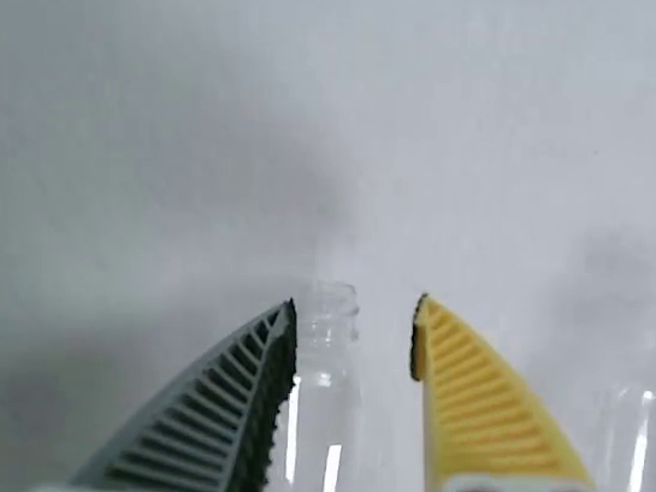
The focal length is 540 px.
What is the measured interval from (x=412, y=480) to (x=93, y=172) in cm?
13.7

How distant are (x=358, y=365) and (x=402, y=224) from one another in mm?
46

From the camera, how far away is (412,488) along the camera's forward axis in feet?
0.568

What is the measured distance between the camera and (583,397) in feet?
0.558

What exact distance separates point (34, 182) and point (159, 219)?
39 millimetres

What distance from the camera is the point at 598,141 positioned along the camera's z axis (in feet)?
0.534

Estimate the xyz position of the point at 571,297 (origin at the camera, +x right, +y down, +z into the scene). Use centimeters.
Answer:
(7.5, 1.6, 16.7)

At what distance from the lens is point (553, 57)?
0.527 ft

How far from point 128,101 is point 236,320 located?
74mm

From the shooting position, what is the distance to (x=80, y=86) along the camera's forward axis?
0.534ft

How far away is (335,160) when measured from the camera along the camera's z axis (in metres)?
0.164

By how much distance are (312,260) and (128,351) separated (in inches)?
2.51

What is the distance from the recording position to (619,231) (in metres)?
0.165

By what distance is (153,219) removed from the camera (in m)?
0.166

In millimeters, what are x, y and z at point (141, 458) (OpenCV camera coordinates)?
(-29, 33, 86)

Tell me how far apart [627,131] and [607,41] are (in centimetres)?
2.8

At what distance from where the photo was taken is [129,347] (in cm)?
17.0

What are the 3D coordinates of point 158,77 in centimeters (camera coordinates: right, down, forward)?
(-5.1, -5.0, 16.2)
